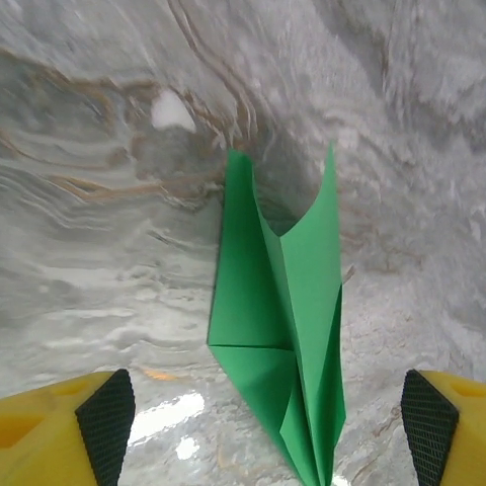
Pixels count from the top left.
(1) Looking at this photo, what's the depth of the green paper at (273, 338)? No need to be exact. Don't use digits.
Solution: twenty-one centimetres
(2) Is the gripper's aim off the green paper by no more than 3 centimetres? Write 1 for yes and 0 for no.
Solution: 0
